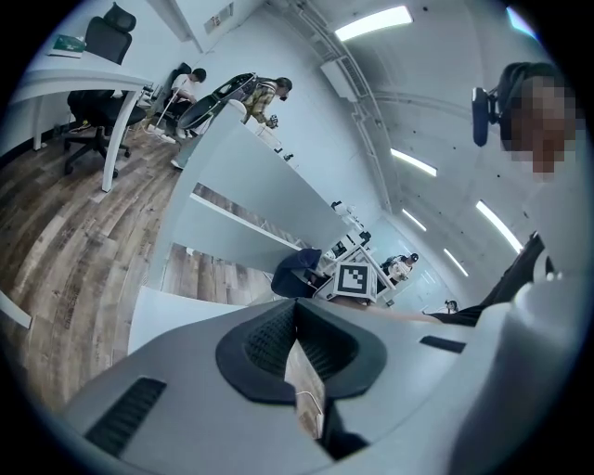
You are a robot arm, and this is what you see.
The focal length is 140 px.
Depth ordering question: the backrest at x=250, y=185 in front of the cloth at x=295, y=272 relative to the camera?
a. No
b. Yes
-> b.
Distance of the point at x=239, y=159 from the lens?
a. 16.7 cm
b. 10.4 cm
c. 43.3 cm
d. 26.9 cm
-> a.
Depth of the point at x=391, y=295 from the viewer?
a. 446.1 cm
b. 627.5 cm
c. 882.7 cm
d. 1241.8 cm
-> a.
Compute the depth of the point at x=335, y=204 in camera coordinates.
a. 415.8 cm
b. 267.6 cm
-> a.
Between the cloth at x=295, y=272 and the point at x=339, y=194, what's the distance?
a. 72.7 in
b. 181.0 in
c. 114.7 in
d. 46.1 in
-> b.
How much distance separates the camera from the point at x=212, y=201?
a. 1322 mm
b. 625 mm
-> a.
